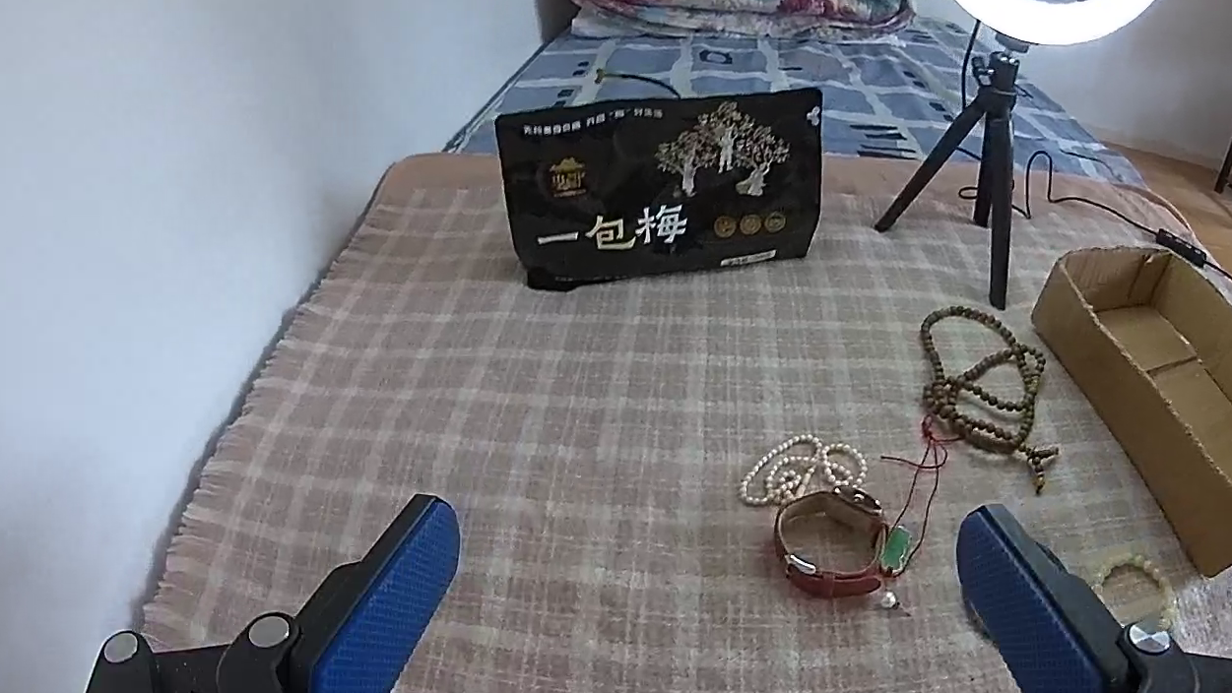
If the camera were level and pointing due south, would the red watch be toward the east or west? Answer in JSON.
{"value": "west"}
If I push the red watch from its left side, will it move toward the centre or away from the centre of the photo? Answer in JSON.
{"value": "away from the centre"}
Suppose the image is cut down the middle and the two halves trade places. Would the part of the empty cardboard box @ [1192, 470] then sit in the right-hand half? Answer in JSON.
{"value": "no"}
